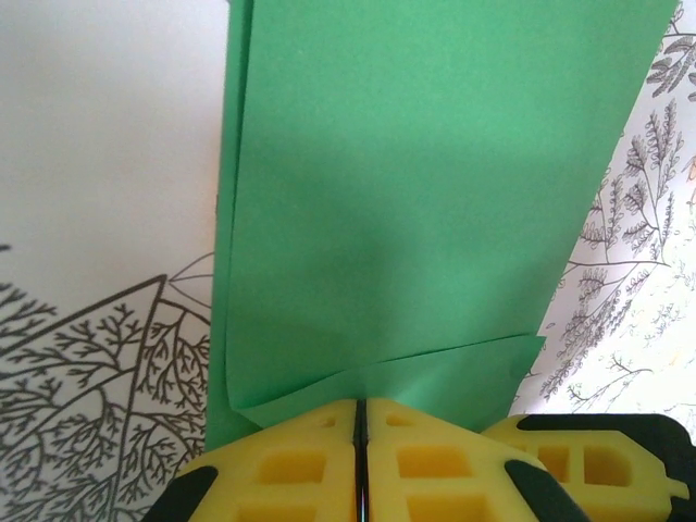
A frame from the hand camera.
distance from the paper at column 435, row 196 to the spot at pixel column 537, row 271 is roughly 2.0 inches
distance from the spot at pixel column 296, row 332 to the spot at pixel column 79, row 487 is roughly 1.6 inches
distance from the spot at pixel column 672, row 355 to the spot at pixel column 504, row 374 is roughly 7.1 inches
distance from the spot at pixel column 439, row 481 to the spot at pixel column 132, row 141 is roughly 2.4 inches
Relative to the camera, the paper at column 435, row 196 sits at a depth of 3.3 inches.
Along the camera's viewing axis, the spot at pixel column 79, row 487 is 2.5 inches out.
